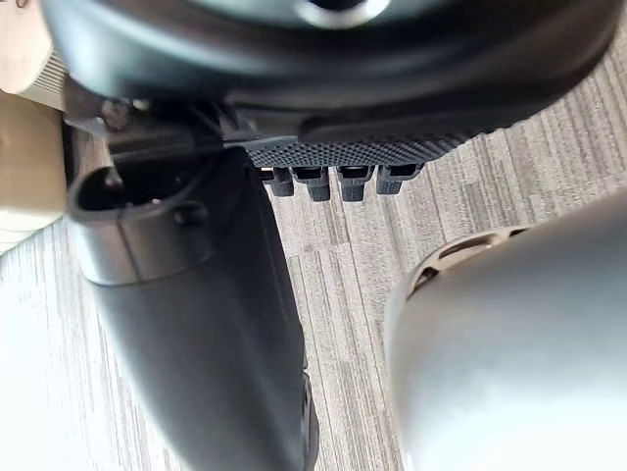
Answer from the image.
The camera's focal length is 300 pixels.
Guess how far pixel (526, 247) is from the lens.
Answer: Roughly 6.6 cm.
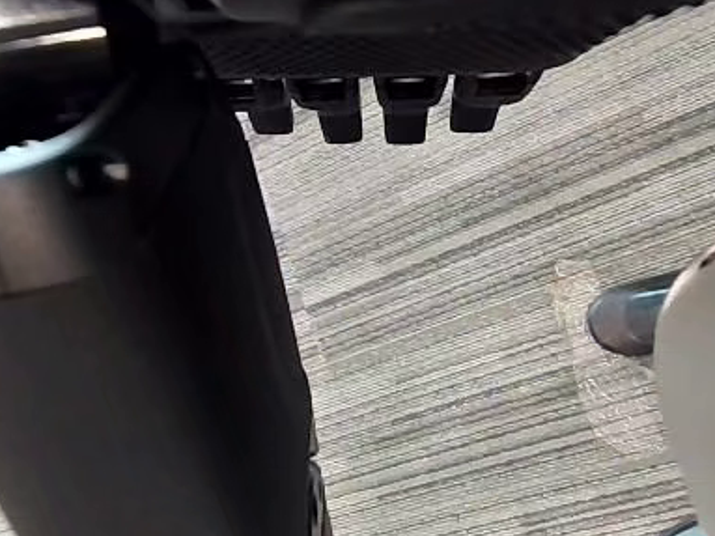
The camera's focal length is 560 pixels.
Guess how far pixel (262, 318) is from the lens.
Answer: Roughly 6.8 cm.
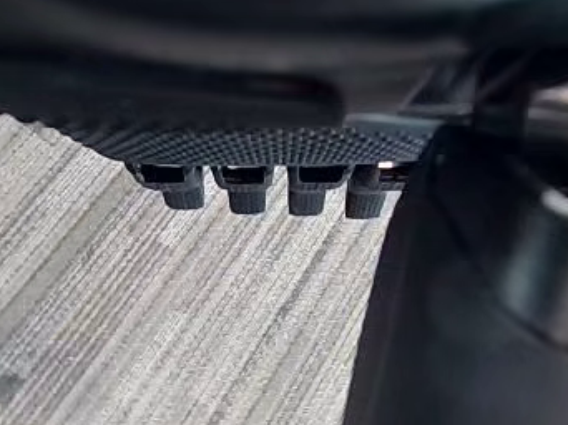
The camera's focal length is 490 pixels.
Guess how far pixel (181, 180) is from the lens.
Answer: Roughly 13.0 cm.
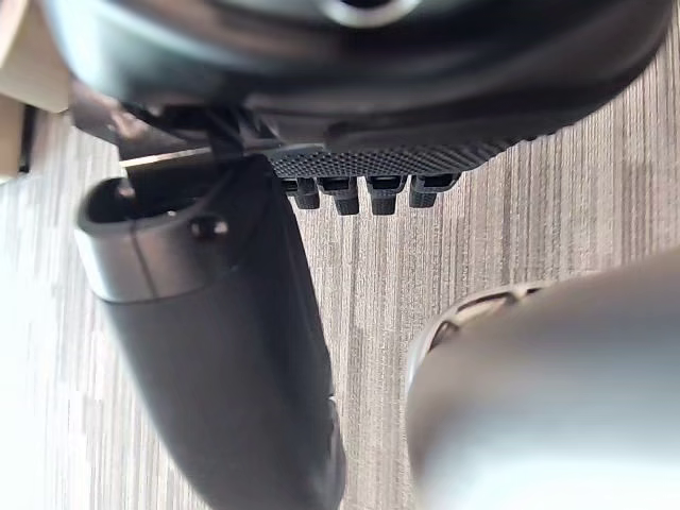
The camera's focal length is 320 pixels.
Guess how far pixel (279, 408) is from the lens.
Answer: Roughly 5.5 cm.
